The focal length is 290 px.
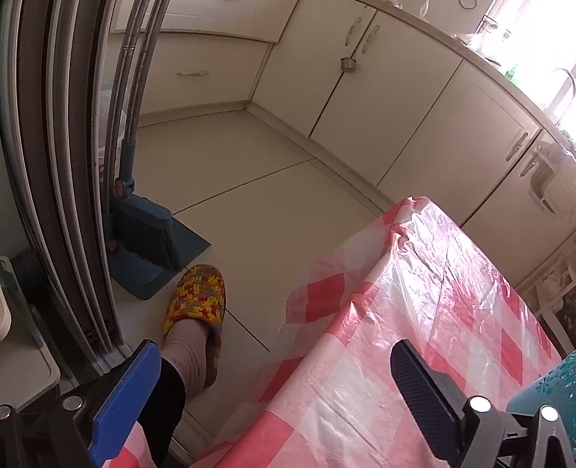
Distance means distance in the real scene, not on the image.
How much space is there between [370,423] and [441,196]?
3.516 ft

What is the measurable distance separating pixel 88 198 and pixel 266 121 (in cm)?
122.5

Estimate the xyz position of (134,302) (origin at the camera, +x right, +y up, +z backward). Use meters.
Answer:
(-0.314, -0.135, -0.517)

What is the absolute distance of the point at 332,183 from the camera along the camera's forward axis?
119.2 cm

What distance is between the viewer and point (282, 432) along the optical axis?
0.340 ft

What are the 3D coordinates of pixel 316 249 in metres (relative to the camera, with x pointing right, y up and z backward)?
(0.087, -0.048, -0.875)

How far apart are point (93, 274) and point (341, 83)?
1.103m

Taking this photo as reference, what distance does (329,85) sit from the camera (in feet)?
3.527

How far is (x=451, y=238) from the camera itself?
31.3cm

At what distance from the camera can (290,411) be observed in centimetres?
11.2

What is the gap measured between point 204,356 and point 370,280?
364mm

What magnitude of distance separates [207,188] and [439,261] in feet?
2.445

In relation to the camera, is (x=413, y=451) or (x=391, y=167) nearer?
(x=413, y=451)

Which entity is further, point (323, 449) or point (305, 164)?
point (305, 164)

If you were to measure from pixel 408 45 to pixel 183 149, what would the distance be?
91.5cm

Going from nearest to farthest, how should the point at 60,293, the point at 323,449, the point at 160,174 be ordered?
the point at 323,449
the point at 60,293
the point at 160,174

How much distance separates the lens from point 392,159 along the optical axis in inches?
42.16

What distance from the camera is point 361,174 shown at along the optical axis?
118.2 centimetres

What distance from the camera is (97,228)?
25.2cm

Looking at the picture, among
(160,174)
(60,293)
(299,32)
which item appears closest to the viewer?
(60,293)

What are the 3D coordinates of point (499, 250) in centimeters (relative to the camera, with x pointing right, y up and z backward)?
(84.0, -4.2, -91.6)

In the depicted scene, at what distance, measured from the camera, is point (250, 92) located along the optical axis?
4.207ft

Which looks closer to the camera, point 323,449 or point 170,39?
point 323,449
